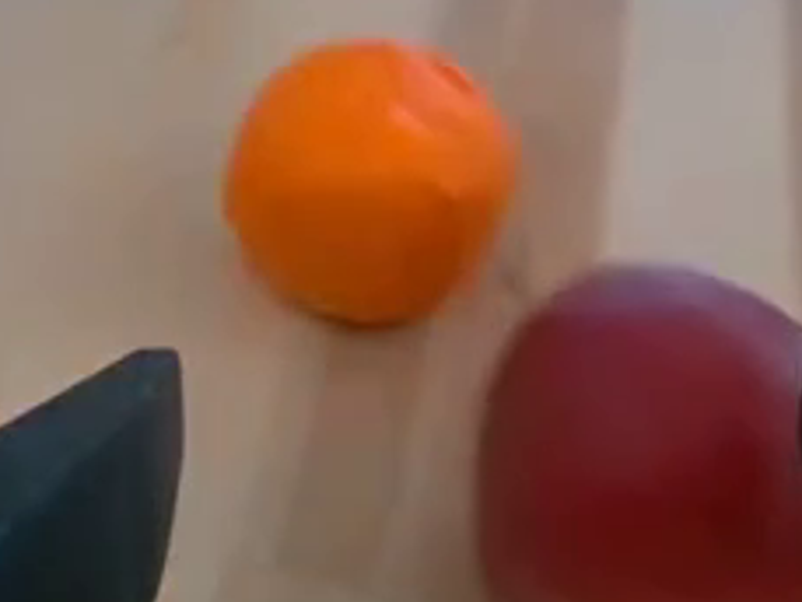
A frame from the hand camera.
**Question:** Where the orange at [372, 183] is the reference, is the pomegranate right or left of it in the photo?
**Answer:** right

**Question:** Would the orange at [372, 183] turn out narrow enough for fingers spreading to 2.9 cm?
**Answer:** no

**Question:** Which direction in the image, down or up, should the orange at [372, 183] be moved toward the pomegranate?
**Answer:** down

